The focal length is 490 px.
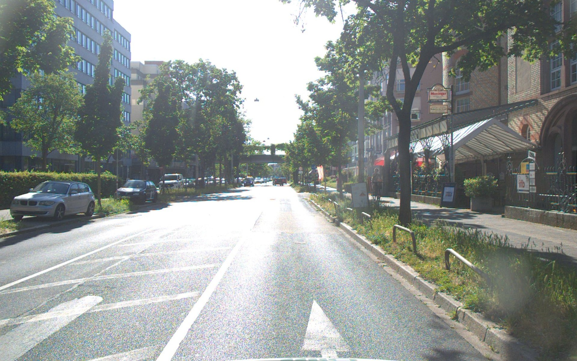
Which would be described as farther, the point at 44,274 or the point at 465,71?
the point at 465,71

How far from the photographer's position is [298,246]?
11.5 meters

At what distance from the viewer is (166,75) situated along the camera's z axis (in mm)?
54360

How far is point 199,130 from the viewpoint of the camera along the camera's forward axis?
48.0 m

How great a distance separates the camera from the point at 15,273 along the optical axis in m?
8.04

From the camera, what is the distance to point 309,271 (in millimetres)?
8380

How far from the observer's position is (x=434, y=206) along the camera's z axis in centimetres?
2144

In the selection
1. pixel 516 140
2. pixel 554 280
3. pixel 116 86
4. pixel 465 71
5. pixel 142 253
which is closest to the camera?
pixel 554 280

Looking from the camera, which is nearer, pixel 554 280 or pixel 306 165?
pixel 554 280

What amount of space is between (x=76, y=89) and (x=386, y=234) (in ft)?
125

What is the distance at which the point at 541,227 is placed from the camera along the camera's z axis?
12186 millimetres

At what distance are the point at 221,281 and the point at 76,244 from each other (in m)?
6.02

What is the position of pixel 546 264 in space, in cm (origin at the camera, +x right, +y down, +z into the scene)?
(339, 111, 649)

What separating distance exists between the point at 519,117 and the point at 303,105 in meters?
10.4

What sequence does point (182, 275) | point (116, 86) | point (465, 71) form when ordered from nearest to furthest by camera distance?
point (182, 275) < point (465, 71) < point (116, 86)

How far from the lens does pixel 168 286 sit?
680cm

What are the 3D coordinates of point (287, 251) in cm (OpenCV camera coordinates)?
(-13, 152, 1039)

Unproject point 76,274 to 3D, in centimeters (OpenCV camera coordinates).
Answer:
(-348, 148, 779)

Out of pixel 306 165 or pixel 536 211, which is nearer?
pixel 536 211

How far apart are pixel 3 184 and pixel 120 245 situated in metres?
14.7

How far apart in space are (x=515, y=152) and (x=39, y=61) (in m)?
19.9

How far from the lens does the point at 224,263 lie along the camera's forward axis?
876 centimetres

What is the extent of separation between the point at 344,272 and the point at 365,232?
16.0ft
